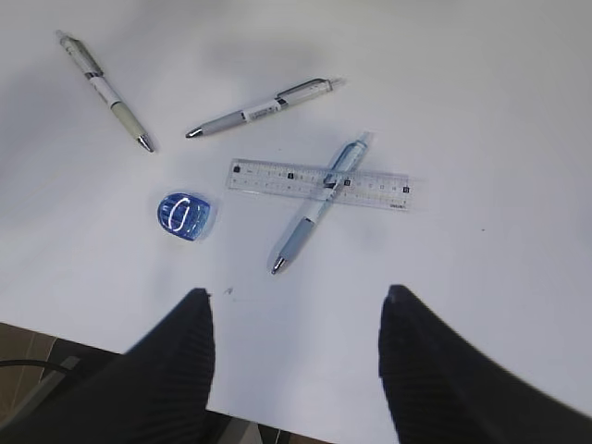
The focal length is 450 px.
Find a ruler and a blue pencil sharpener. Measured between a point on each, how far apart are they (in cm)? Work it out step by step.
Ruler: at (320, 183), depth ≈ 39.5 cm
Blue pencil sharpener: at (187, 216), depth ≈ 38.5 cm
Offset across the image ≈ 11.7 cm
Depth offset = 39.5 - 38.5 = 1.0 cm
Distance = sqrt(offset across the image^2 + depth offset^2) = sqrt(11.7^2 + 1.0^2) = 11.7 cm
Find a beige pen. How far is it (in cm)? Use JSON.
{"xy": [104, 90], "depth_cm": 41.4}
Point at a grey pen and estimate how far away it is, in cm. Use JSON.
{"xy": [258, 108], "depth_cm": 40.4}
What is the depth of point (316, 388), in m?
0.376
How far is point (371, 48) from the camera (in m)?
0.417
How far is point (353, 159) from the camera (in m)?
0.396
